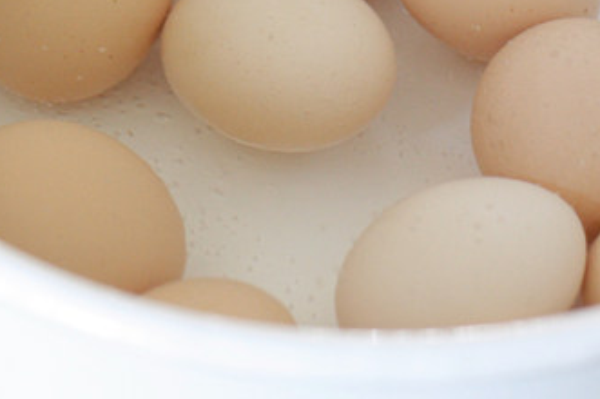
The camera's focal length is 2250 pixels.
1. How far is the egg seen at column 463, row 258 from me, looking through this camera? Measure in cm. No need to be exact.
48 cm
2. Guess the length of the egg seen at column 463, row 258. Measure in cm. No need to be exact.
5 cm
